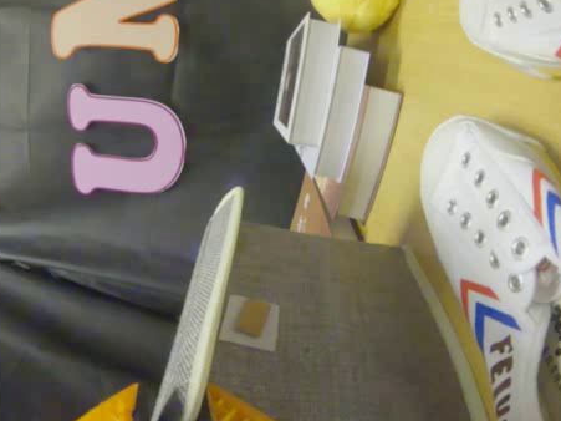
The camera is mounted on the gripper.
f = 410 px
pixel (214, 401) depth value (mm):
124
measured depth of the grey storage box at (347, 363) (mm):
209
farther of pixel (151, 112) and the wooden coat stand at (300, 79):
no wooden coat stand in this image
